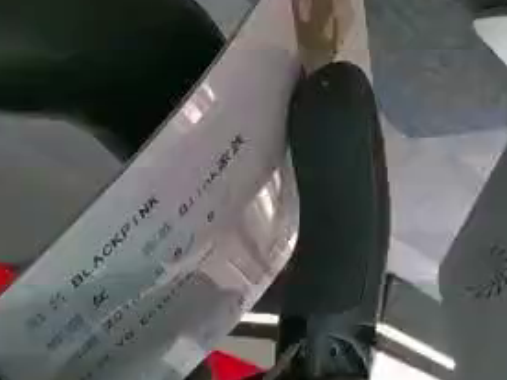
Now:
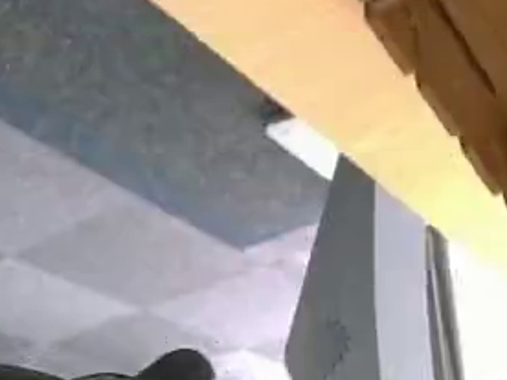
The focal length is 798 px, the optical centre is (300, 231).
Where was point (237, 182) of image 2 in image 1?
[427, 70]
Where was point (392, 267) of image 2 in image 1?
out of view
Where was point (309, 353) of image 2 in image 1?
[464, 271]
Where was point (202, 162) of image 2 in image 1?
[396, 42]
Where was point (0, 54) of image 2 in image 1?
out of view
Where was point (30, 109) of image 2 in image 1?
out of view
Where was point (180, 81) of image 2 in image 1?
out of view
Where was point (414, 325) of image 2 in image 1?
out of view
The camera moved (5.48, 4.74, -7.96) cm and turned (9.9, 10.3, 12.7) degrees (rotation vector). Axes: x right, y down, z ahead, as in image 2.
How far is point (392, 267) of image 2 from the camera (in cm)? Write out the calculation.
In image 1: out of view, so can't triangulate
Depth ≈ 141.8 cm
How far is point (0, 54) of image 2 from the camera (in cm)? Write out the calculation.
In image 1: out of view, so can't triangulate
Depth ≈ 142.3 cm
